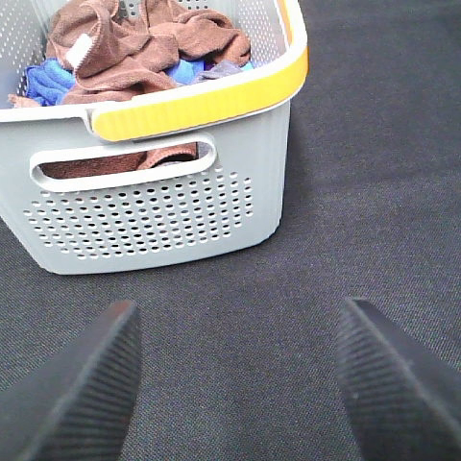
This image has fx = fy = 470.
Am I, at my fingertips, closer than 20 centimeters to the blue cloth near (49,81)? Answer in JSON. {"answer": false}
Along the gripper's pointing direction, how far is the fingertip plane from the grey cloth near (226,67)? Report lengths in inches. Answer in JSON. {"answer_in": 17.2}
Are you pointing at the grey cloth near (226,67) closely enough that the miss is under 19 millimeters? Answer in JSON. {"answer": false}
